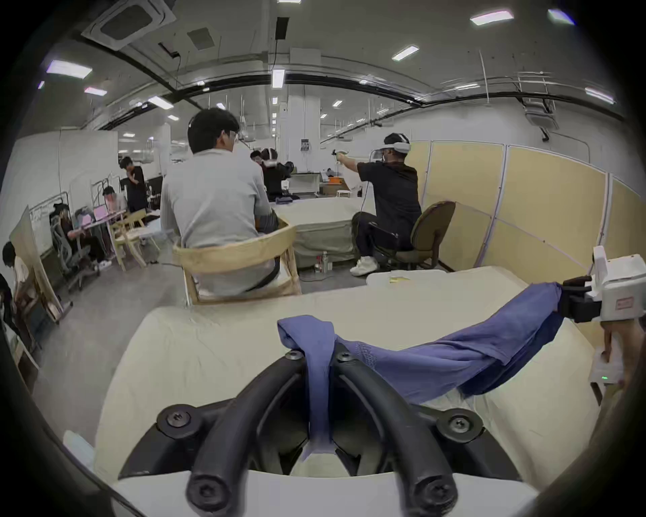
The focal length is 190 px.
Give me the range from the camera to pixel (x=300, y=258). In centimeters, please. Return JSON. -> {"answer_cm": 164.5}
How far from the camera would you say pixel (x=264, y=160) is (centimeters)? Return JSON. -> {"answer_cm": 227.0}
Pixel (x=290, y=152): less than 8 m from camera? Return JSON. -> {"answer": true}
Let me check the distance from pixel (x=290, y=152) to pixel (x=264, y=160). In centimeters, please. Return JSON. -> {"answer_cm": 349.9}
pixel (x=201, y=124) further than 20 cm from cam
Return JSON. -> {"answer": true}
